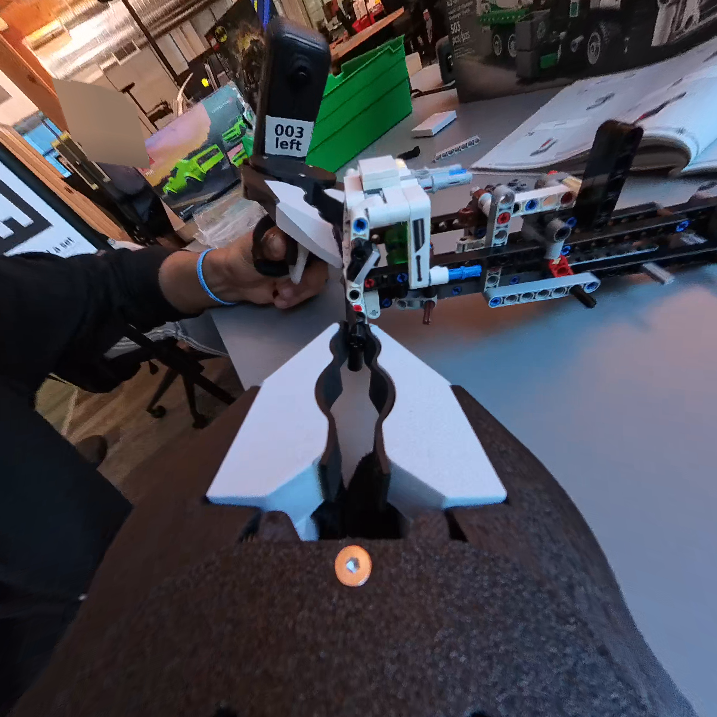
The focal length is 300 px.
Figure out the depth difference between pixel (32, 499) and the closer pixel (647, 163)
A) 5.8 cm
B) 3.9 cm
B
Work out how far pixel (397, 196) is from pixel (451, 528).
A) 35.2 cm
B) 60.1 cm
C) 12.1 cm
D) 20.7 cm
C
Are the camera and pixel (451, 528) separated by more than 15 cm?
A) Yes
B) No
B
What distance is pixel (397, 196) from the camera at?
A) 12.6 cm
B) 2.8 cm
C) 6.0 cm
D) 1.3 cm
A
Checking: how far is pixel (602, 231) from pixel (387, 151)?
A) 46.1 cm
B) 11.4 cm
C) 28.9 cm
D) 18.2 cm
A
What is the distance between the camera and pixel (410, 217)?
A) 12.3 cm
B) 6.0 cm
A
